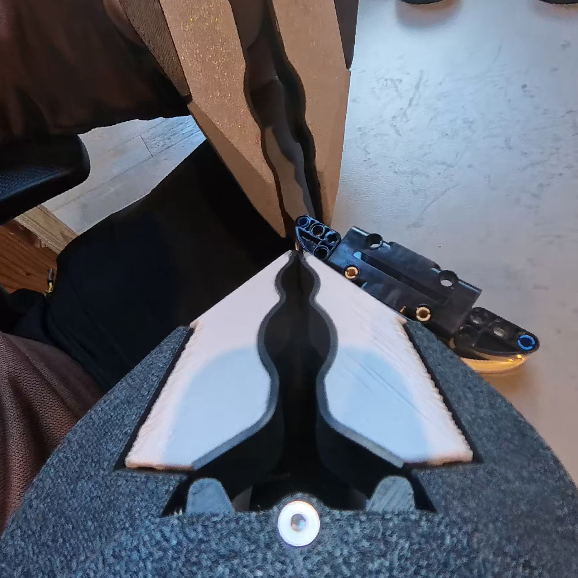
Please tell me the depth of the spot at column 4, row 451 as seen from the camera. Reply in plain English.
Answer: Roughly 15.5 centimeters.
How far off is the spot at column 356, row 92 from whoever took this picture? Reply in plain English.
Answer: Approximately 21.7 centimeters.
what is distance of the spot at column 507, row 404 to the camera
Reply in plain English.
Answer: That's 7.5 centimeters.
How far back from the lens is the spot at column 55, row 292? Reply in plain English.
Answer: Its depth is about 28.4 centimeters.
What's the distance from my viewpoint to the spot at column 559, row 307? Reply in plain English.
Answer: It's 13.3 centimeters away.
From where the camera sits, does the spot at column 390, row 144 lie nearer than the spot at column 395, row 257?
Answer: no
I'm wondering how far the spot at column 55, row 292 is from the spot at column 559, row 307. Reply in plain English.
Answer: Best guess: 32.0 centimeters.
